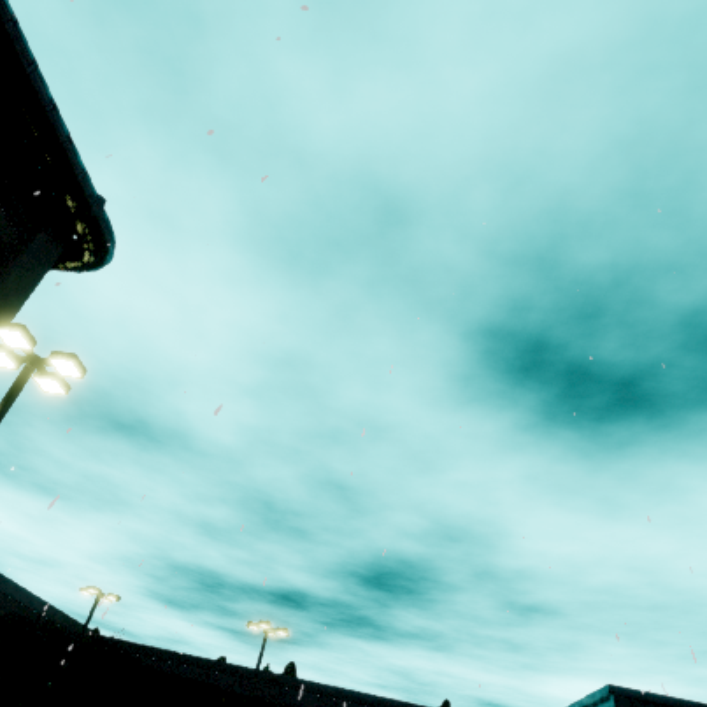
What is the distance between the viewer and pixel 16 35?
11484mm

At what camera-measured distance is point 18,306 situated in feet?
44.5

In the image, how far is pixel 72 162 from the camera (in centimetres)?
1350

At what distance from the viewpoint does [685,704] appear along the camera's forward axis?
47.8 metres

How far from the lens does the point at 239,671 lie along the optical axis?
50471 millimetres
